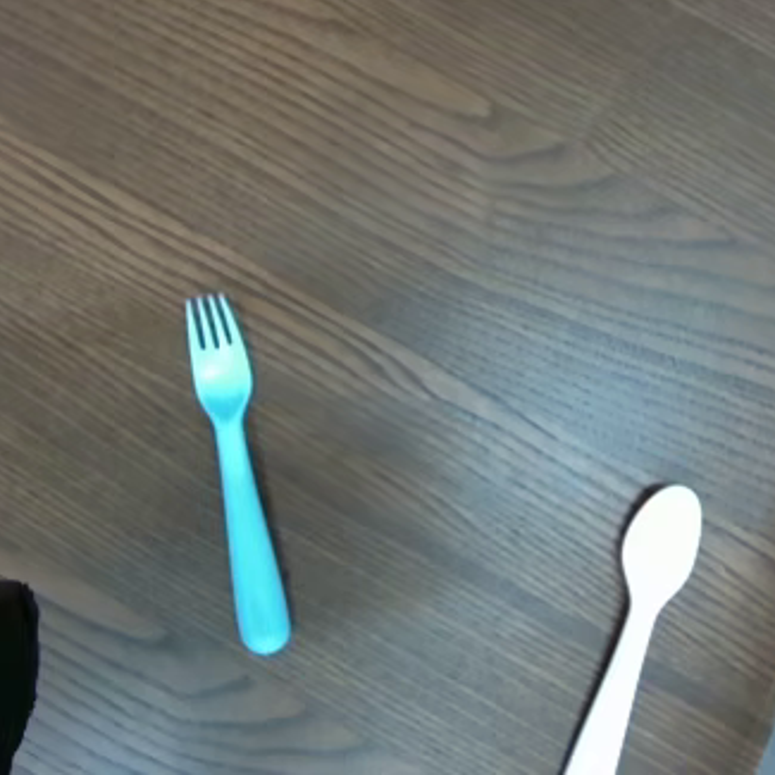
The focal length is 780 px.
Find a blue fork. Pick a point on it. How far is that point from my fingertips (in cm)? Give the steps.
Where the fingertips would meet: pixel (414, 621), depth ~ 9.5 cm
Blue fork: pixel (215, 344), depth ~ 34.5 cm
Ahead = object depth - fingertip depth = 34.5 - 9.5 = 25.0 cm
Right of the fingertips ~ -9.1 cm
Down from the fingertips ~ -3.5 cm
Total distance = sqrt(ahead**2 + right**2 + down**2) = sqrt(25.0**2 + (-9.1)**2 + (-3.5)**2) = 26.8 cm
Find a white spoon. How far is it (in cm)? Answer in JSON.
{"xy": [661, 540], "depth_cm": 34.7}
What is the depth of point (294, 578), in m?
0.347
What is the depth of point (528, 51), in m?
0.371
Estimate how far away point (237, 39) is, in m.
0.364
